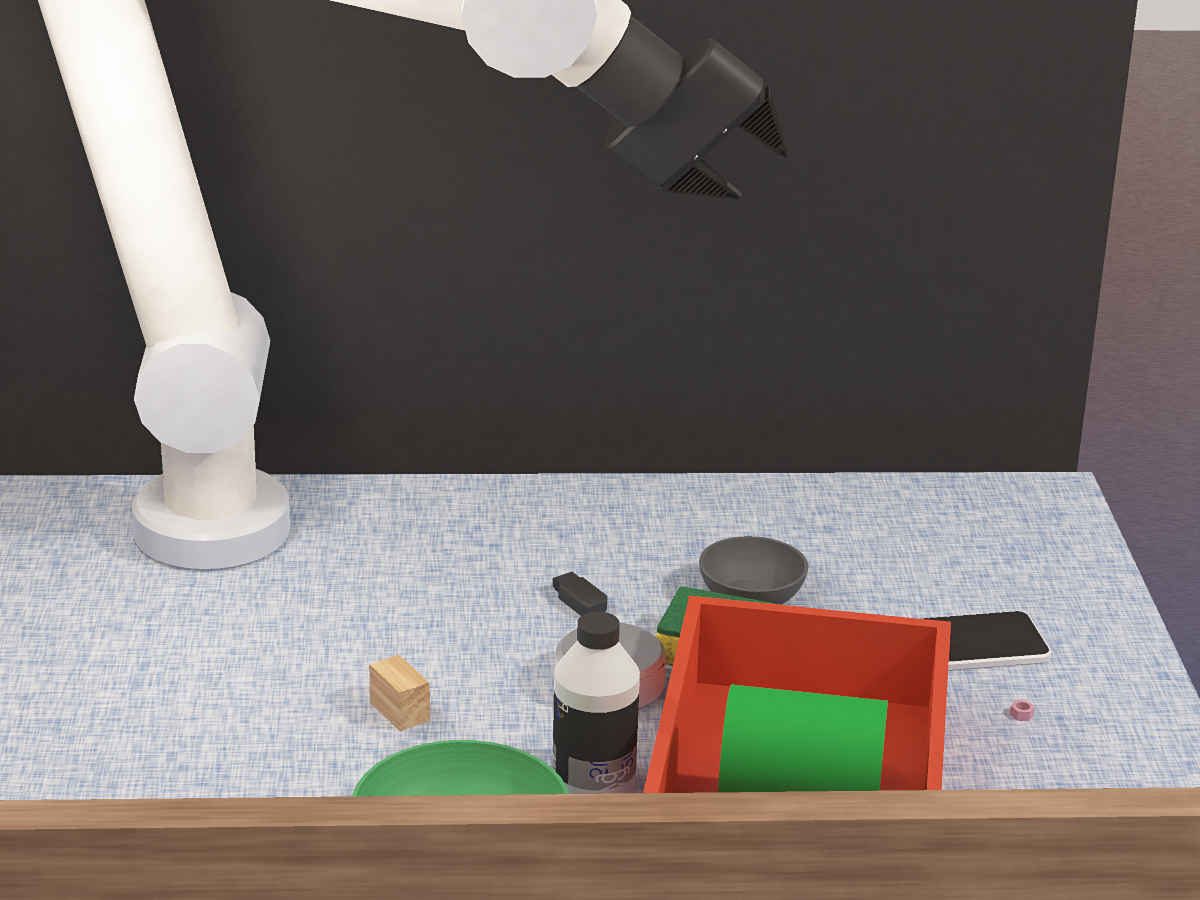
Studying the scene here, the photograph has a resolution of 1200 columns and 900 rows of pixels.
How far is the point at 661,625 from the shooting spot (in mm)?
1976

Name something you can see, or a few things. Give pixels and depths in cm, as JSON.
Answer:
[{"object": "nut", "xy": [1022, 710], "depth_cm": 192.8}, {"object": "plug", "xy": [579, 594], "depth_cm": 204.9}]

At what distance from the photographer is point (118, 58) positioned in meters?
1.92

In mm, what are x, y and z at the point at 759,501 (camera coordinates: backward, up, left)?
(-2226, -45, -141)

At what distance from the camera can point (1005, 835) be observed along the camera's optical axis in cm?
104.0

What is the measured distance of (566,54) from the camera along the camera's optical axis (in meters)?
1.89

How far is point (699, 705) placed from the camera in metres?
1.93

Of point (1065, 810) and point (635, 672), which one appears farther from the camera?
point (635, 672)

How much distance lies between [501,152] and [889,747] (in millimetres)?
655

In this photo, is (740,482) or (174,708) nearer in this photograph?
(174,708)

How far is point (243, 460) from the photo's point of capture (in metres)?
2.10

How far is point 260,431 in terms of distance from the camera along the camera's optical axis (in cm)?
232.6

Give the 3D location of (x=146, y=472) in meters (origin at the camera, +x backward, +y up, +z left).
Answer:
(-2.339, -0.021, 0.421)

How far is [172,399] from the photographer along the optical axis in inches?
79.94

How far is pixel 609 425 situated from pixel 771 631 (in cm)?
46.0

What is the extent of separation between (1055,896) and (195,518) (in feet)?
3.87

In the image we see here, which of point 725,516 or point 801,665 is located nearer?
point 801,665

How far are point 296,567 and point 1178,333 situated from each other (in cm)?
302.3
